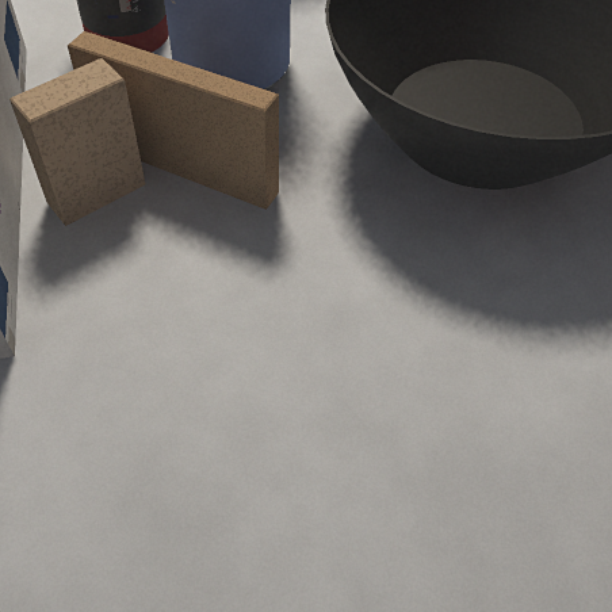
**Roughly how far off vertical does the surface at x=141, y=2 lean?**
about 0 degrees

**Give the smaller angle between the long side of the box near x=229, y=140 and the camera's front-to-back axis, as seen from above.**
about 66 degrees

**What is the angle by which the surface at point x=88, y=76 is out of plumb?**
about 90 degrees

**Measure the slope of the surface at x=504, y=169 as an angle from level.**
about 59 degrees

